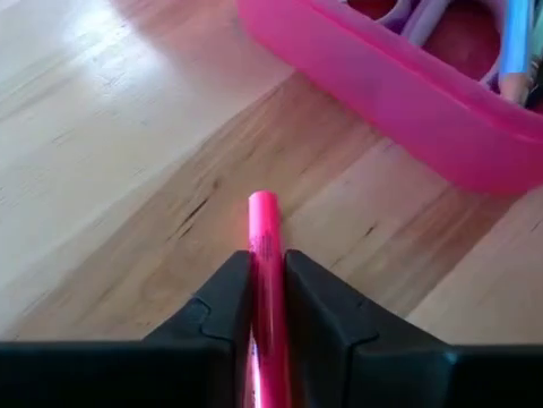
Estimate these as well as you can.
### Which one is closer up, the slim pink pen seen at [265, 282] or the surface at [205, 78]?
The slim pink pen seen at [265, 282]

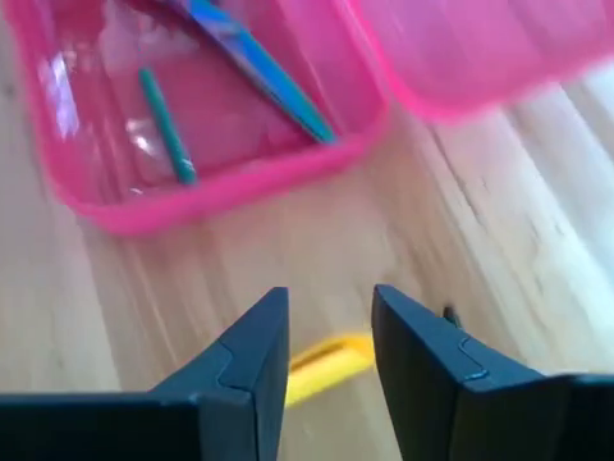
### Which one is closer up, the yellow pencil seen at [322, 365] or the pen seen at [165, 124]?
The yellow pencil

